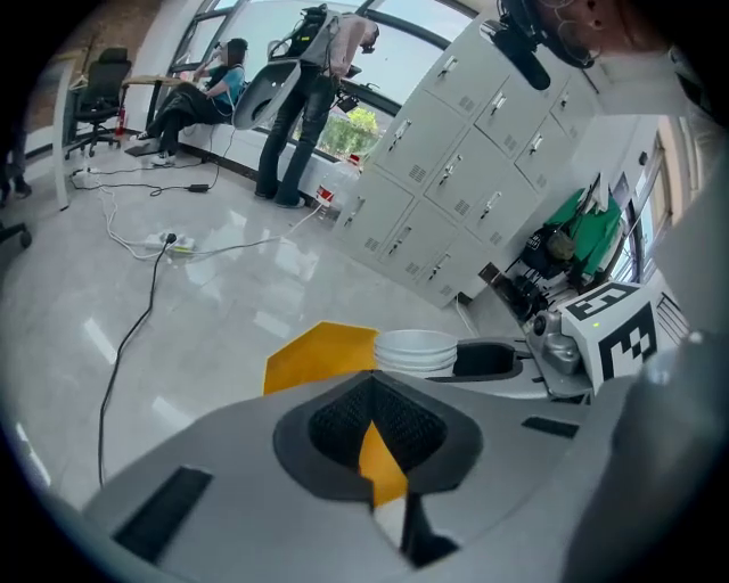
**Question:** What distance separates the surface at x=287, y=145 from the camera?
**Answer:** roughly 101.1 cm

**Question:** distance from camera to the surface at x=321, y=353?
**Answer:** roughly 27.0 cm

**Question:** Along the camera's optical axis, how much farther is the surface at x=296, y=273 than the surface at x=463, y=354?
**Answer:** roughly 52.8 cm

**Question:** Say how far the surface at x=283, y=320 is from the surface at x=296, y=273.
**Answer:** roughly 24.9 cm

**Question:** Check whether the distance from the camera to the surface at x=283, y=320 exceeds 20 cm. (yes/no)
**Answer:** yes

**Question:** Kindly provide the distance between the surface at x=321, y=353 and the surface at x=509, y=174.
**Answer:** roughly 116.2 cm

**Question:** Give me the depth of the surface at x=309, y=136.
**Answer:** roughly 83.1 cm

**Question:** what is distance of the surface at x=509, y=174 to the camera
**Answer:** roughly 65.2 cm

